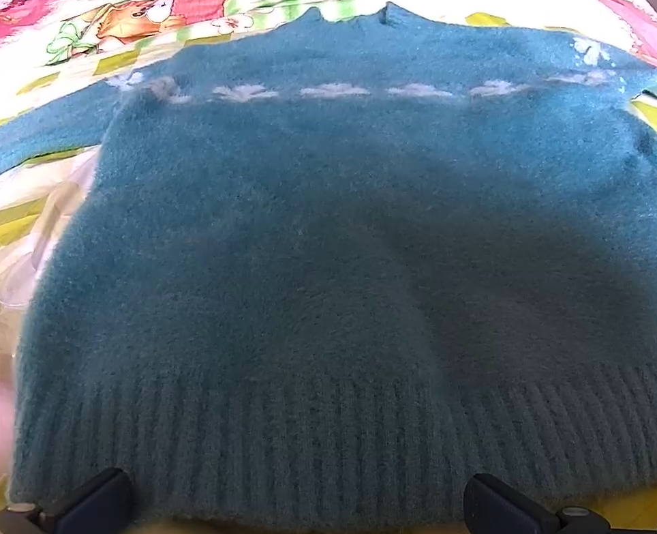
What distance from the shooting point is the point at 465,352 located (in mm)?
193

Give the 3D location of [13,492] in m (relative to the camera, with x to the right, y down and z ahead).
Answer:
(-0.101, 0.068, 0.127)

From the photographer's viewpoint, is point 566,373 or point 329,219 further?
point 329,219

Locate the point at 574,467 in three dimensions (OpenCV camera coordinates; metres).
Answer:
(0.087, 0.065, 0.152)

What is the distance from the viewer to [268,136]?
1.106 feet

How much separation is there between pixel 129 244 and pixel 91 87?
0.301 meters

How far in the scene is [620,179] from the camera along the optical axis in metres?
0.300

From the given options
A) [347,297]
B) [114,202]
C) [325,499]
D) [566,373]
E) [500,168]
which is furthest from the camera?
[500,168]

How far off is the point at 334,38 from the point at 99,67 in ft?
0.922

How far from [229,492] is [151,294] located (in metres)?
0.107

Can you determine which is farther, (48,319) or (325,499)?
(48,319)

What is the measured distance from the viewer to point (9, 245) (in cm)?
27.1

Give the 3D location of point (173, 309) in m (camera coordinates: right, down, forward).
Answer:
(-0.065, 0.017, 0.207)

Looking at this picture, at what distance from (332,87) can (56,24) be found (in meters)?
0.510

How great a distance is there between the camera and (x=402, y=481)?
0.151 metres

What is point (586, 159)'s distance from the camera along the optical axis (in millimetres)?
320

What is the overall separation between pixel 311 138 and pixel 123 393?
0.223m

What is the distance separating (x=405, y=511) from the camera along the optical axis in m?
0.146

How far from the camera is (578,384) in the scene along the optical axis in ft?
0.591

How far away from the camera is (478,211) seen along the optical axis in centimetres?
27.1

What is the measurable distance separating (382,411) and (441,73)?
1.205ft

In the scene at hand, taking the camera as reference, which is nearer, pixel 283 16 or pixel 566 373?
pixel 566 373

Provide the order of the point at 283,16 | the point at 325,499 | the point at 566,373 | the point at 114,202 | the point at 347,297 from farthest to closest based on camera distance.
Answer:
the point at 283,16
the point at 114,202
the point at 347,297
the point at 566,373
the point at 325,499
